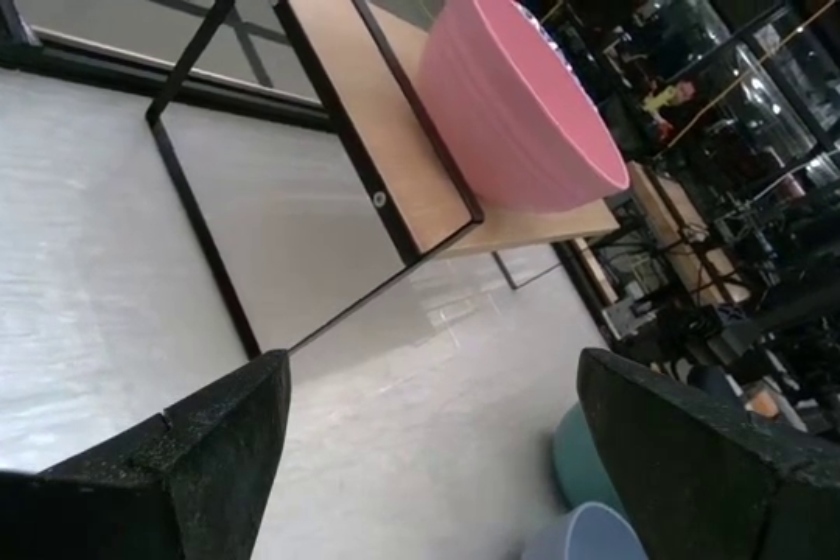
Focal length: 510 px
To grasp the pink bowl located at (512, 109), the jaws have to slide right.
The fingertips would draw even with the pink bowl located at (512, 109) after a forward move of 15 centimeters.
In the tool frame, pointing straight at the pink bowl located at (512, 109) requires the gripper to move up.
